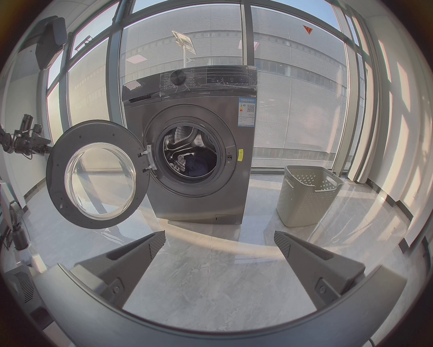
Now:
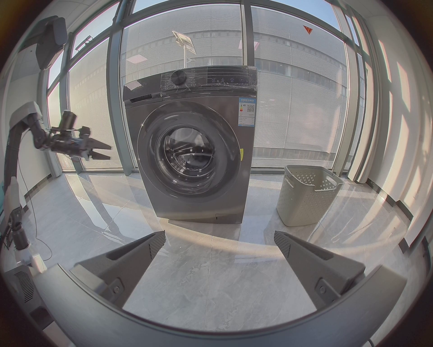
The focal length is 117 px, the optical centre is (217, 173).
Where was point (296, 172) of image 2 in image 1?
[296, 172]
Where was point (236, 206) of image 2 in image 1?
[236, 206]
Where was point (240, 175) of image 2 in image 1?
[240, 175]
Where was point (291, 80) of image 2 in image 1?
[290, 80]
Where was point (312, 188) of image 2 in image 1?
[312, 188]
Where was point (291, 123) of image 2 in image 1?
[291, 123]
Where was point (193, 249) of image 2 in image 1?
[193, 249]
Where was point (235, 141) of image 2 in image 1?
[234, 141]
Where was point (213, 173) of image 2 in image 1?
[212, 173]
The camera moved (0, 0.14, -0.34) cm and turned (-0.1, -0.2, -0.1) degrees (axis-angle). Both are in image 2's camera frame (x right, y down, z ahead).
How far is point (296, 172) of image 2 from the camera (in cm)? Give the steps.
Match in image 1: (296, 172)
Lens distortion: too large to triangulate
Depth ~ 73.9 cm
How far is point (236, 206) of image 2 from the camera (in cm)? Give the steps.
Match in image 1: (236, 206)
Lens distortion: small
With the camera's turn undone = (236, 206) rotated by (0.1, 0.2, 0.1) degrees = (236, 206)
Shift in x = 236 - 236 = 0 px, too small to triangulate
Depth ~ 63.7 cm
